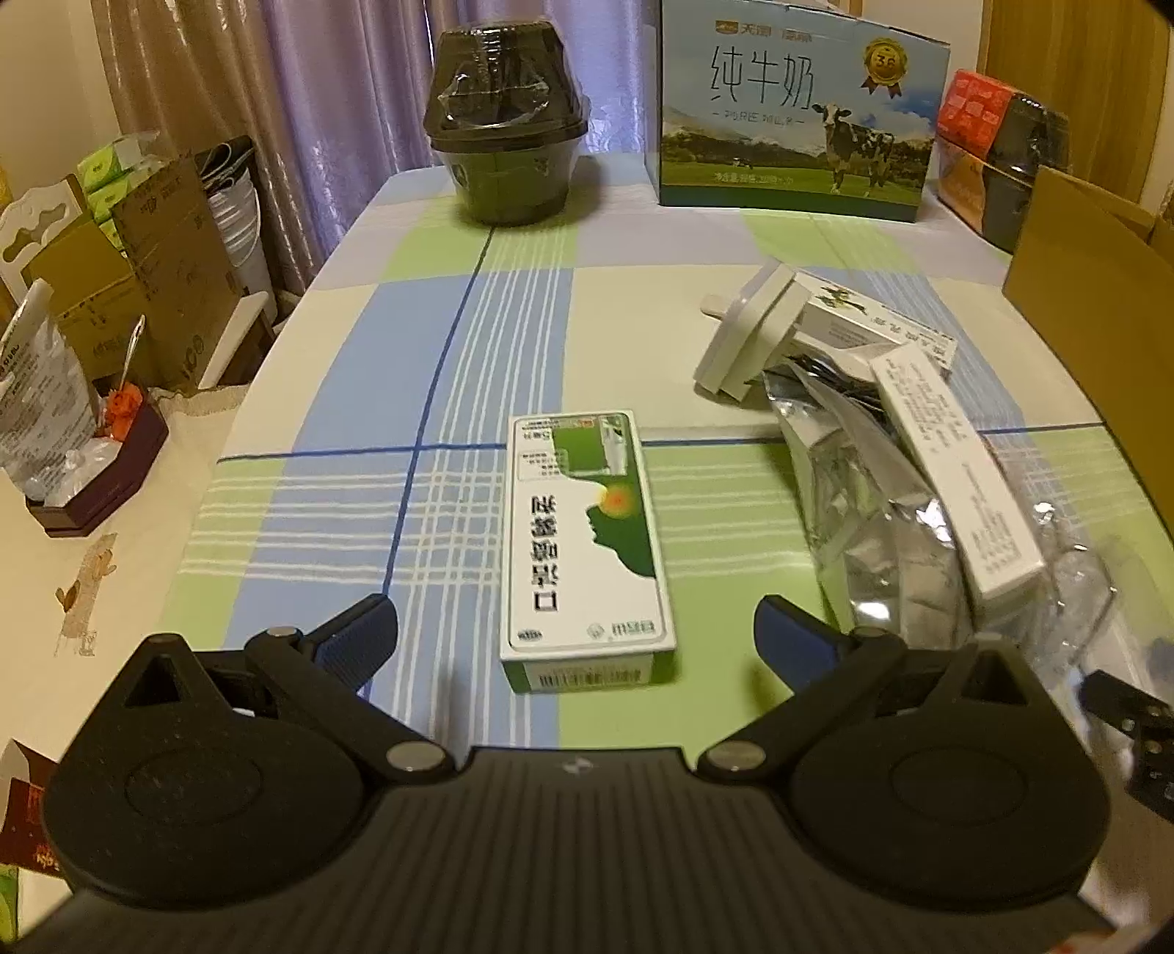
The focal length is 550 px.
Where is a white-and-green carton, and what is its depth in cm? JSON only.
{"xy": [585, 597], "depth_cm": 17.5}
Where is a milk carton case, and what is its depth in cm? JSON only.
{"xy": [772, 104], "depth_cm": 36.2}
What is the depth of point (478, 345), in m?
0.317
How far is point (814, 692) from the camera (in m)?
0.073
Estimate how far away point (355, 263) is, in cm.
40.1
